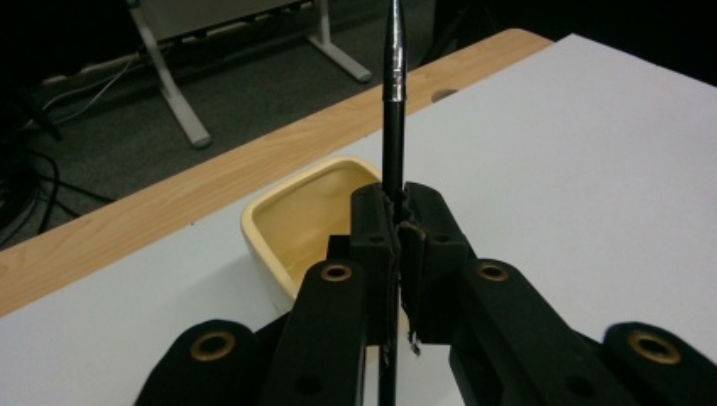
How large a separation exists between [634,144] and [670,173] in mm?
46

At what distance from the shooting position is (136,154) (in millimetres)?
1371

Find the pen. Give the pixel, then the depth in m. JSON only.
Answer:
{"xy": [394, 110], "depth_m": 0.103}

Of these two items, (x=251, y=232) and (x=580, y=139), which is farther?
(x=580, y=139)

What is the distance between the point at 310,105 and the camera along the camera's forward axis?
5.025ft

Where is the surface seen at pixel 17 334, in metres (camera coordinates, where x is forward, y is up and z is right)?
(0.267, -0.096, -0.250)

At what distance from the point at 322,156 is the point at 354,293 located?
1.179ft

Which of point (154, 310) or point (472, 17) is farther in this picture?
point (472, 17)

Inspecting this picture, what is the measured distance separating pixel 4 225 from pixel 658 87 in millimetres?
1672

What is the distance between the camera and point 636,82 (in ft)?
1.526

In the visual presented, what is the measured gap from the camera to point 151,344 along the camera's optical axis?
26.0cm

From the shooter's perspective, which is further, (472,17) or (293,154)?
(472,17)

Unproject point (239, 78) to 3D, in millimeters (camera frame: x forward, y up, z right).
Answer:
(1687, 575, -550)

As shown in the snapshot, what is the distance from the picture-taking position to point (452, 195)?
0.347m

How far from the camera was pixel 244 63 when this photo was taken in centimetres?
177.5

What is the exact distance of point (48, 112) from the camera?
155.6 centimetres

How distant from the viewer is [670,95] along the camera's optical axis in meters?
0.444

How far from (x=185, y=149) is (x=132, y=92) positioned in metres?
0.542
